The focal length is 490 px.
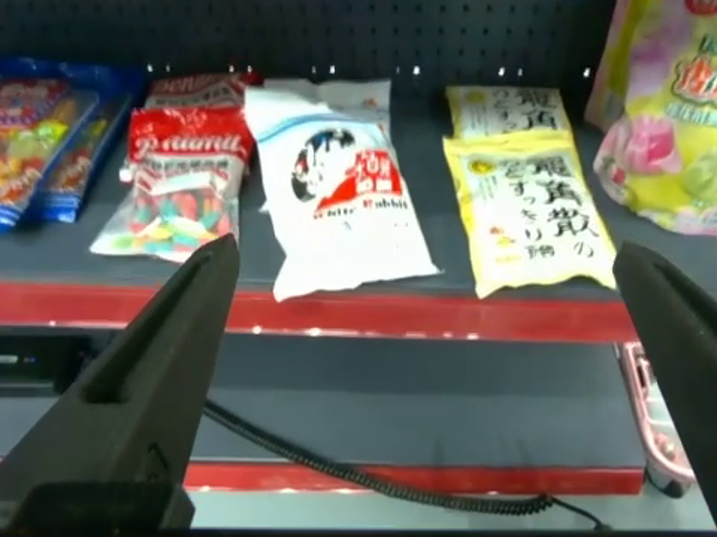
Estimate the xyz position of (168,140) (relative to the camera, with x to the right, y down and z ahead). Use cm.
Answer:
(-15.2, -10.2, 41.0)

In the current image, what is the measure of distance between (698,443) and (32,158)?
1.534 feet

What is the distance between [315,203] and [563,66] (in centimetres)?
28.2

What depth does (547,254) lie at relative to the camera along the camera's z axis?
1.111 feet

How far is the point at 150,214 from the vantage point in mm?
374

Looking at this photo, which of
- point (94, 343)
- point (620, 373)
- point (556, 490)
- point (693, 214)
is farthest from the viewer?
point (94, 343)

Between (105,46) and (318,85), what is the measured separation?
0.209 metres

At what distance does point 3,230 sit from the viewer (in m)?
0.378

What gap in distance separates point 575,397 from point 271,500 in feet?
1.282

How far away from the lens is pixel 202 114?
0.425 meters

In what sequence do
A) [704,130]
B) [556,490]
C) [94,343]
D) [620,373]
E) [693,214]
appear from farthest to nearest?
[94,343] → [620,373] → [556,490] → [693,214] → [704,130]

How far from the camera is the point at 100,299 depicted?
0.364 meters

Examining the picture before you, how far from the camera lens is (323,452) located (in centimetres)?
57.1

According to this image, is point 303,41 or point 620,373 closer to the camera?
point 303,41

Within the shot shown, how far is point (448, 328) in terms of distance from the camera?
0.352 metres

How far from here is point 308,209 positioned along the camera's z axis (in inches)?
14.21

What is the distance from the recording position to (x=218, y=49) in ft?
1.558

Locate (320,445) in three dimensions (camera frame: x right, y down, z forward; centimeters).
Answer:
(-4.4, 20.8, 57.8)

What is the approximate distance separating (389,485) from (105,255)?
381 mm

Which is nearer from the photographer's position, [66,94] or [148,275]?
[148,275]

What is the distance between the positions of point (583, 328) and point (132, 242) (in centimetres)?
32.9

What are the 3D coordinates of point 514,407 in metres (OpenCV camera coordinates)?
(0.194, 0.174, 0.597)

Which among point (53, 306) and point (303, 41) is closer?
point (53, 306)
